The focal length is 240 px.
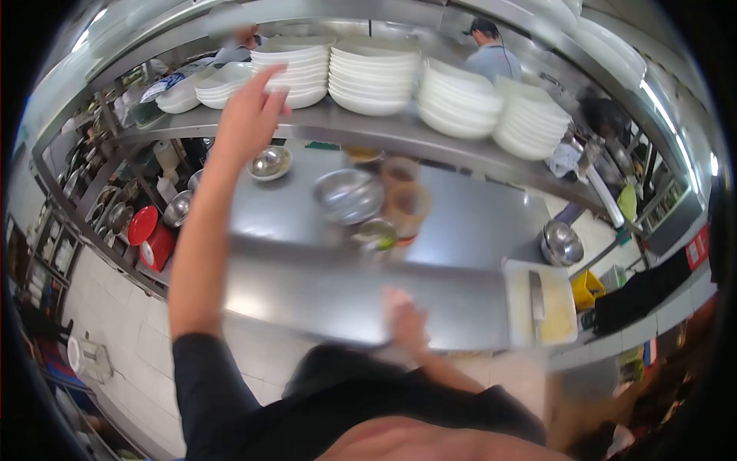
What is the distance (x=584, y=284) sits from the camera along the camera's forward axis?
137.6 cm

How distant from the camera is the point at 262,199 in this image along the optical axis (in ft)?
2.858

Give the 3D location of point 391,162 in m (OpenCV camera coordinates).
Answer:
(0.092, -0.251, 0.856)

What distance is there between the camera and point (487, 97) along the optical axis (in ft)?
1.049

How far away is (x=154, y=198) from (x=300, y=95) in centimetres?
81.9

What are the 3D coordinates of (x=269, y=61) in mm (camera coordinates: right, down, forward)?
(-154, -268, 280)

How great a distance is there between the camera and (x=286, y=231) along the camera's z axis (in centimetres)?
81.1

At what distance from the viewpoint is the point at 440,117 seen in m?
0.340

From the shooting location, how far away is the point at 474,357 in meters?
1.102

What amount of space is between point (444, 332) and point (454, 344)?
51 mm

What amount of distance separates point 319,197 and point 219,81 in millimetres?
521

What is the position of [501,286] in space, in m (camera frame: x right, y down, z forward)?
(0.494, 0.207, 0.750)

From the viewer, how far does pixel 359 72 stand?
1.027ft

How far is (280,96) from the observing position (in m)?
0.236

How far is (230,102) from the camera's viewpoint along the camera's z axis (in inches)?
7.84

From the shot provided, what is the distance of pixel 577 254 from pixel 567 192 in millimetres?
553
